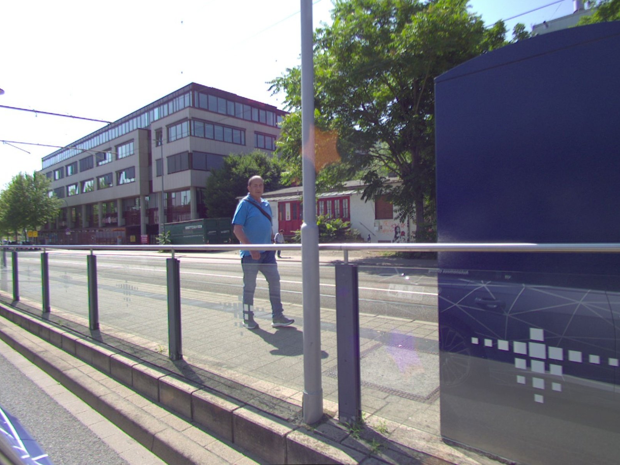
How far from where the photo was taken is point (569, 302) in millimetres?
5998

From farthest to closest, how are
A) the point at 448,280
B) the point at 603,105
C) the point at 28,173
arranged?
the point at 28,173
the point at 448,280
the point at 603,105

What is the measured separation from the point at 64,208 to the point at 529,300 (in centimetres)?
8177

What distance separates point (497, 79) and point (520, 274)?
1101cm

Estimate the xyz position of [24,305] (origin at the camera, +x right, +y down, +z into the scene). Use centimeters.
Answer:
(-509, 127, 697)

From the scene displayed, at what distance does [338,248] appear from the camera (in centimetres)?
217

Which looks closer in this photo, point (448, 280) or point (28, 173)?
point (448, 280)

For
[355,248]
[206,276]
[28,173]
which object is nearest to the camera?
[355,248]

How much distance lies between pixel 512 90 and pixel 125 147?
193 feet

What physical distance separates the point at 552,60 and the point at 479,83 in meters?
0.31

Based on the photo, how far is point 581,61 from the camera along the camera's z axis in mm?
1580

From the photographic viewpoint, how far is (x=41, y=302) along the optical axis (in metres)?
7.17

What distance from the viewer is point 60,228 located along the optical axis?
76.6 m

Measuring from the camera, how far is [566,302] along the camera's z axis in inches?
237

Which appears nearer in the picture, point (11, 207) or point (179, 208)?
point (179, 208)

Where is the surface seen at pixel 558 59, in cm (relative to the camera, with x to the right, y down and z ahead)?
(107, -72, 164)

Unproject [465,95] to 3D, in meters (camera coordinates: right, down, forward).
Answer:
(0.76, -0.65, 1.88)

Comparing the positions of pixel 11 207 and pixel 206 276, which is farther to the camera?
pixel 11 207

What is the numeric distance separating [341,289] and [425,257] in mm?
9631

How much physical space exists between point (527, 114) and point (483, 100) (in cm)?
22

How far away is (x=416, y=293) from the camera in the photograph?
741 centimetres

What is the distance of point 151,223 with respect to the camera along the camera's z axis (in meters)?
50.6

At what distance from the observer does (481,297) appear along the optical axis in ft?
21.8
